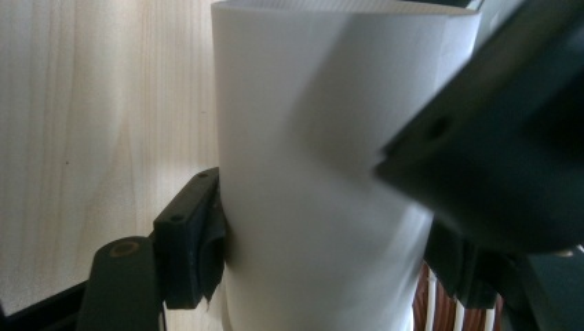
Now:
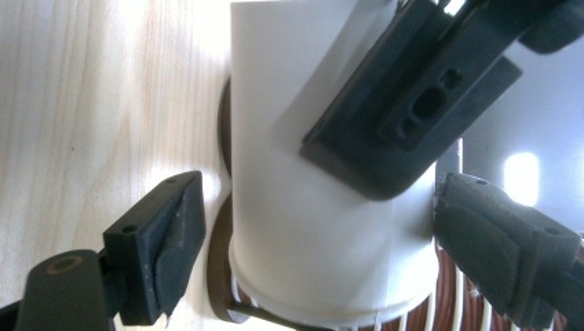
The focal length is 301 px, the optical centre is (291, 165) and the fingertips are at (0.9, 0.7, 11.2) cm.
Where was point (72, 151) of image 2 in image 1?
[66, 165]
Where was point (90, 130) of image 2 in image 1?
[85, 141]
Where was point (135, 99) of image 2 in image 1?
[133, 103]
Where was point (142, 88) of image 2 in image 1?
[140, 90]
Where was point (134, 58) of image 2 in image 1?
[129, 58]
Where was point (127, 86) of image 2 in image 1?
[123, 89]
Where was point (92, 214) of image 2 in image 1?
[94, 230]
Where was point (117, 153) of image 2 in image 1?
[118, 163]
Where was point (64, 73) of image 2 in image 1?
[51, 81]
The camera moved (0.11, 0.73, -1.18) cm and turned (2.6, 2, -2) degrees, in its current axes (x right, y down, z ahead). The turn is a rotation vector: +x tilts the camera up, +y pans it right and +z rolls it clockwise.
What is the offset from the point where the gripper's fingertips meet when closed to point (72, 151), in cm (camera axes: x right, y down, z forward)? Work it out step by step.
In image 1: (66, 165)
Lens distortion: small
With the camera's turn undone = (66, 165) rotated by (-2.6, -2, 2) degrees = (49, 171)
Parallax in x = 49 - 72 = -23 px
Pixels from centre = 49 - 291 = -242 px
Depth = (focal length · move right - pixels from centre · move ahead) / parallax = (301 · 0.11 - (-242) · (-1.18)) / (-23) = (33.11 - 285.56) / (-23) = -252.45 / (-23) = 11.0 cm
Right of the camera = (x - centre x) · depth / focal length = (72 - 291) · 11.0 / 301 = -8.0 cm
Down from the camera = (y - centre y) · depth / focal length = (151 - 165) · 11.0 / 301 = -0.5 cm
From the fingertips = (right, down, depth) - fingertips = (-8.0, -0.5, 11.0) - (0.9, 0.7, 11.2) = (-8.9, -1.2, -0.2) cm
Would closing now pinch that exact spot? no
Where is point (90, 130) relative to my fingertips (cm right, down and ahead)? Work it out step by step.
In image 1: (85, 141)
Lens distortion: small
With the camera's turn undone = (85, 141) rotated by (-2.6, -2, 2) degrees = (71, 147)
Parallax in x = 71 - 90 = -19 px
Pixels from centre = 71 - 291 = -220 px
Depth = (focal length · move right - pixels from centre · move ahead) / parallax = (301 · 0.11 - (-220) · (-1.18)) / (-19) = (33.11 - 259.6) / (-19) = -226.49 / (-19) = 11.9 cm
Right of the camera ≈ -8.1 cm
Down from the camera ≈ -1.4 cm
From the fingertips = (right, down, depth) - fingertips = (-8.1, -1.4, 11.9) - (0.9, 0.7, 11.2) = (-9.0, -2.1, 0.7) cm
Would closing now pinch that exact spot? no
